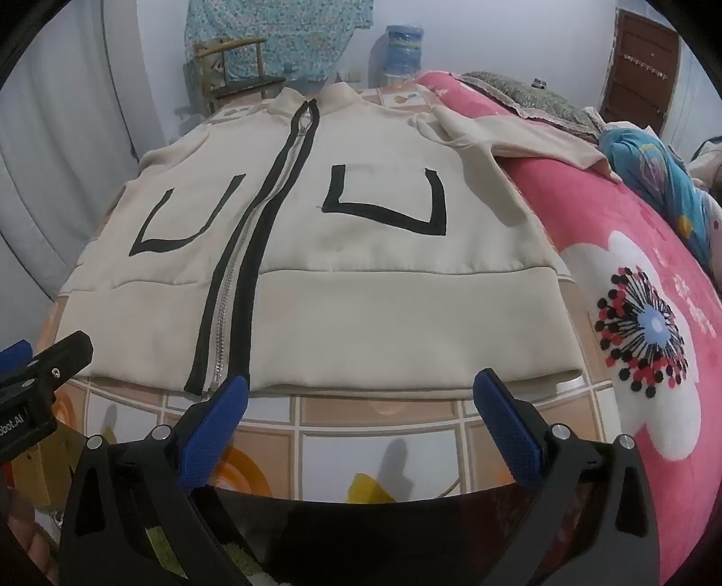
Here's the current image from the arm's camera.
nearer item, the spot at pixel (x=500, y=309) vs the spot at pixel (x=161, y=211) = the spot at pixel (x=500, y=309)
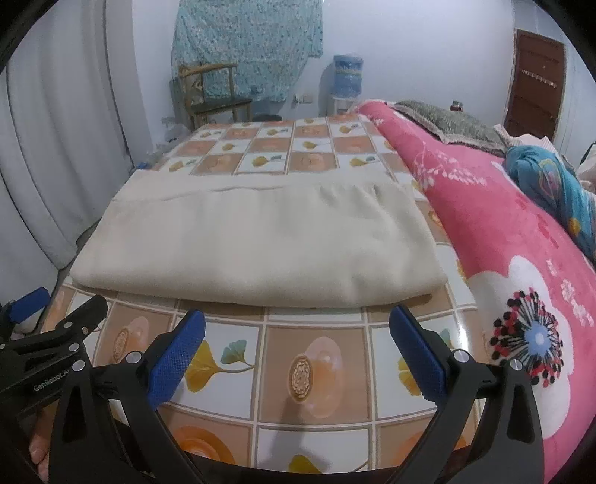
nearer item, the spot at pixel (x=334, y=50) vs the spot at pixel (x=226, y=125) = the spot at pixel (x=226, y=125)
